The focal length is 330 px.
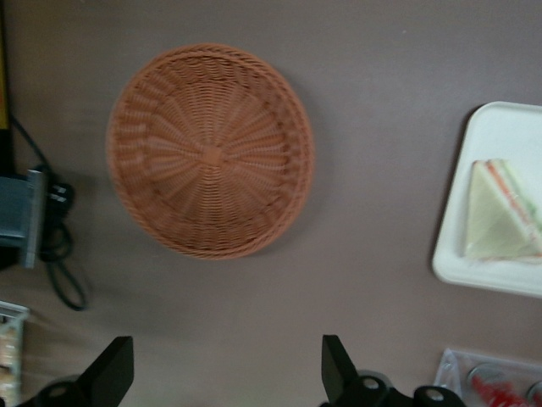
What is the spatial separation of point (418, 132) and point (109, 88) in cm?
46.9

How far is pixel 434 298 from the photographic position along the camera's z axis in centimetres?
51.5

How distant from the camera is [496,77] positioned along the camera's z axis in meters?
0.446

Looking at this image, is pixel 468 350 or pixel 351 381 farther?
pixel 468 350

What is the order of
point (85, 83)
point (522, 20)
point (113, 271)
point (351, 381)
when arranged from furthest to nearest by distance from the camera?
point (113, 271) > point (85, 83) > point (522, 20) > point (351, 381)

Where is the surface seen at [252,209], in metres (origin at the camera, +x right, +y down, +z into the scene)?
(-0.031, 0.003, 0.505)

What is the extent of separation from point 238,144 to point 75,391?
0.414 meters

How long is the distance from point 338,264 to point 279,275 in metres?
0.097

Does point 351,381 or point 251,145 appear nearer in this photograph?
point 351,381

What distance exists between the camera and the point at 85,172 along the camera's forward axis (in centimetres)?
53.5

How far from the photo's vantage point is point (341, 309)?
0.535 metres

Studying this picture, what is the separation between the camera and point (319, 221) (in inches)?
20.09

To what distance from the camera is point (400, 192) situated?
1.604ft

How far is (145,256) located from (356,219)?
1.160 feet

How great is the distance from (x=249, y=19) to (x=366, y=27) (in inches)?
6.45

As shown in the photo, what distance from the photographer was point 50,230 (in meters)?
0.546

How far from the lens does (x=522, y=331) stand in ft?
1.675

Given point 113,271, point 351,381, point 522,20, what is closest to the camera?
point 351,381

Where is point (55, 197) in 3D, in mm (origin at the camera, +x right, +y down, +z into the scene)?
(-348, -15, 522)

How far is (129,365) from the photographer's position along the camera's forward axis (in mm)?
139

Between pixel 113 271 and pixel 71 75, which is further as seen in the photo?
pixel 113 271

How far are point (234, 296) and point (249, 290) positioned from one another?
2.9 centimetres

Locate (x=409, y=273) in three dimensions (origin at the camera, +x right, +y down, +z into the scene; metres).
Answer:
(0.213, 0.103, 0.512)
